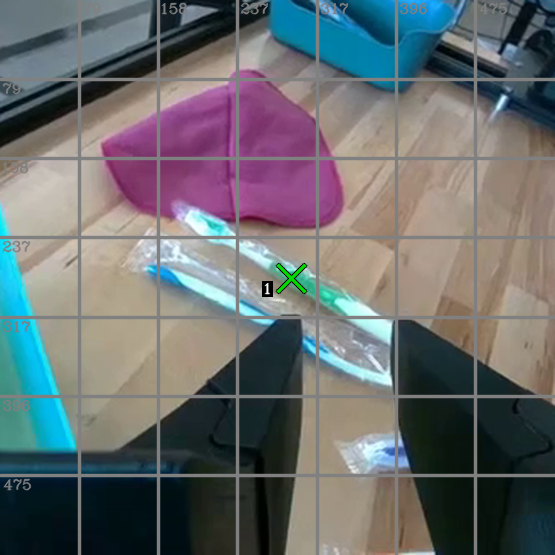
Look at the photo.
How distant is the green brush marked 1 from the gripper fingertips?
24.5 cm.

